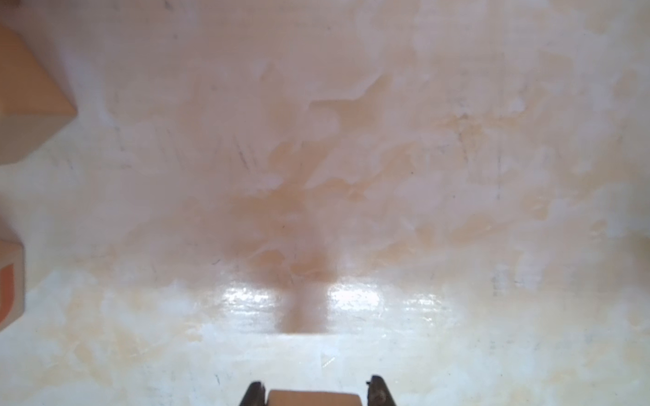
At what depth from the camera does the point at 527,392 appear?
5.86 inches

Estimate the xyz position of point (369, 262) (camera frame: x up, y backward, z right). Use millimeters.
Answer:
(-23, -125, 17)

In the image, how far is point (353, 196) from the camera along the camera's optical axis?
118 mm

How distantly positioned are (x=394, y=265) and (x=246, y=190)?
0.065 metres

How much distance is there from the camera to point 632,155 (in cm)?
12.8

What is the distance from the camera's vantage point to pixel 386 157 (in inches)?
4.59

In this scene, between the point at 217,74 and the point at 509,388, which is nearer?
the point at 217,74

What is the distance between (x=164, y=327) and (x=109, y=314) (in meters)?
0.022

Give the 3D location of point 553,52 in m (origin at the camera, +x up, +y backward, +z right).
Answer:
(0.049, -0.116, 0.079)

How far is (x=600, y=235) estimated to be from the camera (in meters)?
0.134

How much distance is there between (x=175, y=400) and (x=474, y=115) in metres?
0.164

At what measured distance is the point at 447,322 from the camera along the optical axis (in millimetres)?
136

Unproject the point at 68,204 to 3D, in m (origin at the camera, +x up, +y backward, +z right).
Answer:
(-0.001, -0.107, -0.093)

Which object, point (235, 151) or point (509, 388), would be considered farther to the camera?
point (509, 388)

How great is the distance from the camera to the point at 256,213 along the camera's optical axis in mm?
116

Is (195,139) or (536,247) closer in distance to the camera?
(195,139)

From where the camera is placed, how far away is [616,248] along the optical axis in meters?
0.136

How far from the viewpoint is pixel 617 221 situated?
0.133 metres

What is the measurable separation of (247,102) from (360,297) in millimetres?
83

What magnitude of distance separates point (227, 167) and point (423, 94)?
74 mm

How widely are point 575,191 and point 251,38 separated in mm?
133
